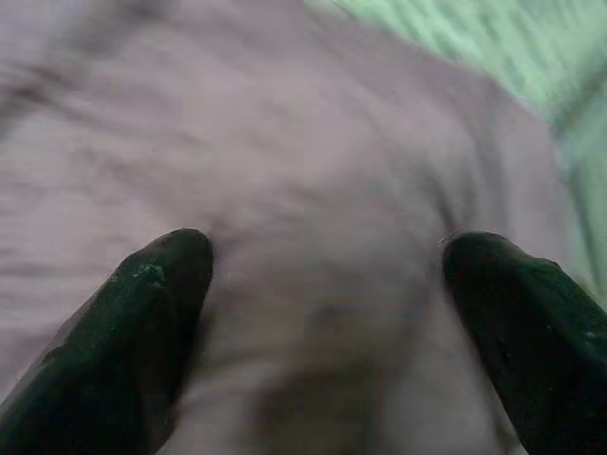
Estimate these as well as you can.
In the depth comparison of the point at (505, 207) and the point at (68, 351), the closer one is the point at (68, 351).
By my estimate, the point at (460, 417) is 8.9 cm from the camera.
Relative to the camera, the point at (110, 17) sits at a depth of 11.0 cm.
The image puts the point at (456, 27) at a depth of 16.2 cm.
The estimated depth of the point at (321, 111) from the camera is 11.9 cm.
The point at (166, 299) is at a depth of 7.1 cm.
